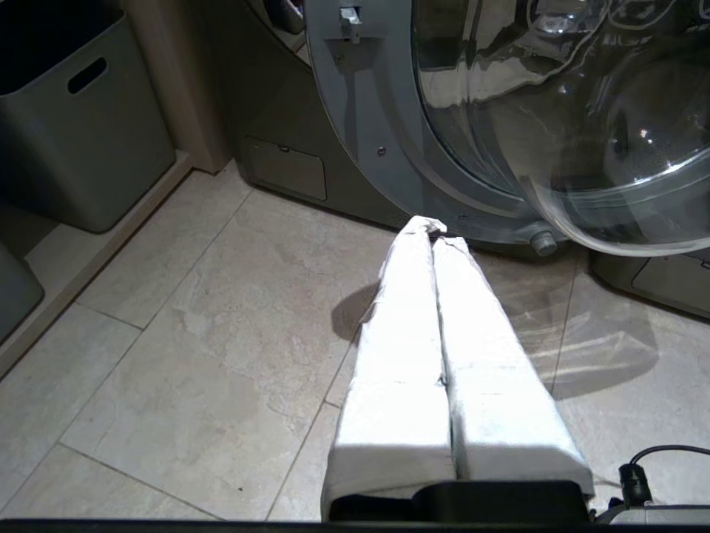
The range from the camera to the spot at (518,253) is 36 inches.
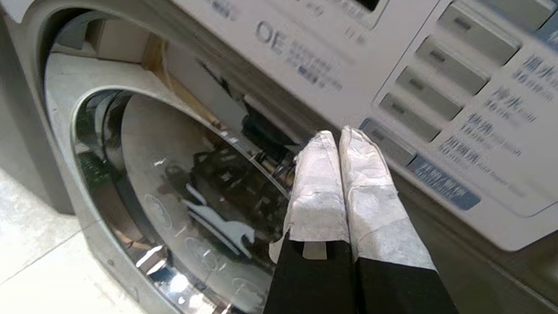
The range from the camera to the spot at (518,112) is 5 inches.
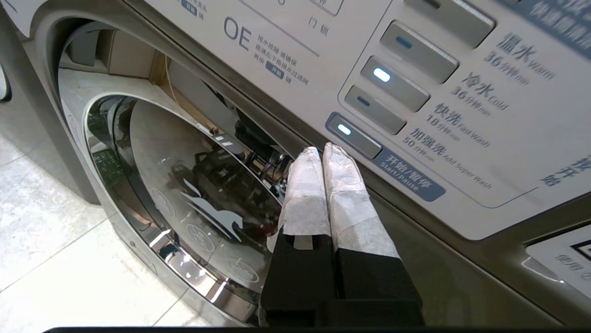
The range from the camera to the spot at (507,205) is 5 inches.
